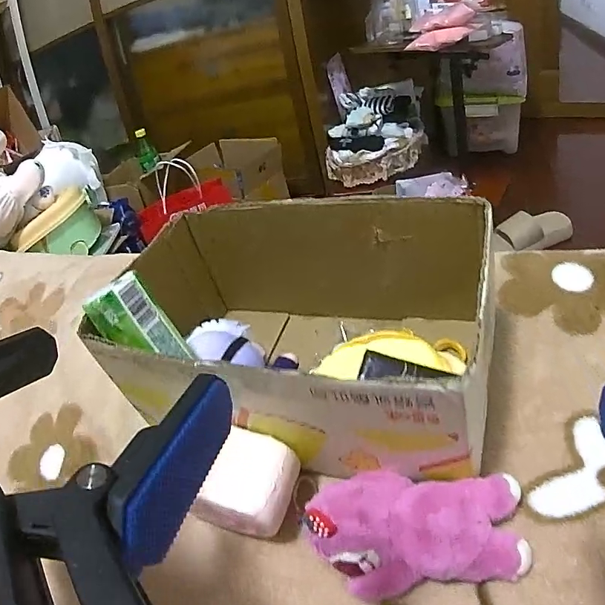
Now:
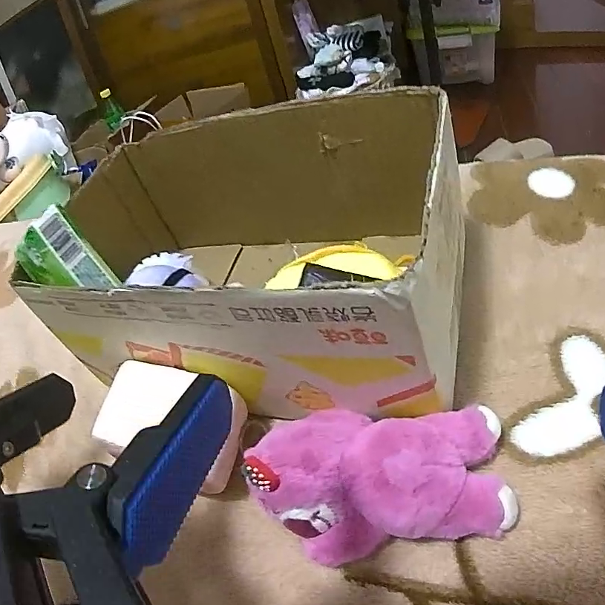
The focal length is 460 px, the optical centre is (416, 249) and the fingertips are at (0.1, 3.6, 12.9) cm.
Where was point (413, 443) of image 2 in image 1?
[450, 503]
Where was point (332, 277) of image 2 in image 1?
[390, 364]
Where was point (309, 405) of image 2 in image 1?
[358, 466]
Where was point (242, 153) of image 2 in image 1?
[298, 235]
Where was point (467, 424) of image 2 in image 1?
[493, 489]
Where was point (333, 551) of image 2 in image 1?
[374, 588]
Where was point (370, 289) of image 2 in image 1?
[434, 386]
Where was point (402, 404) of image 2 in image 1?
[441, 470]
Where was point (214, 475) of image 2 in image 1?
[269, 517]
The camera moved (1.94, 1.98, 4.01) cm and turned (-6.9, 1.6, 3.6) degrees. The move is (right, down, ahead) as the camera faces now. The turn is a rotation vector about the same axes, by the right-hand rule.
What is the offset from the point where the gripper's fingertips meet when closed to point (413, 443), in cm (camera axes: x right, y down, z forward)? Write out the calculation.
In image 1: (450, 503)
Lens distortion: too large to triangulate
Depth by eye: about 17.2 cm
Right of the camera: about -0.1 cm
Down from the camera: about 7.8 cm
Offset = (right, down, depth) - fingertips = (-0.1, 7.8, 17.2) - (0.1, 3.6, 12.9) = (-0.2, 4.2, 4.3) cm
Between the fingers? no
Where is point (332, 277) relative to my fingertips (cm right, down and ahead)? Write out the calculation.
In image 1: (390, 364)
Lens distortion: small
Corrected for the turn = (390, 364) rotated by (6.9, -1.6, -3.6) degrees = (383, 309)
Parallax in x = 383 - 332 = 51 px
Pixels from centre = 383 - 416 = -33 px
Depth = (focal length * move right - pixels from centre * move ahead) / parallax = (460 * 1.94 - (-33) * 4.01) / 51 = (892.4 - (-132.33)) / 51 = 1024.73 / 51 = 20.1 cm
Right of the camera = (x - centre x) * depth / focal length = (332 - 416) * 20.1 / 460 = -3.7 cm
Down from the camera = (y - centre y) * depth / focal length = (277 - 249) * 20.1 / 460 = 1.2 cm
Offset = (right, down, depth) - fingertips = (-3.7, 1.2, 20.1) - (0.1, 3.6, 12.9) = (-3.8, -2.4, 7.2) cm
Between the fingers? no
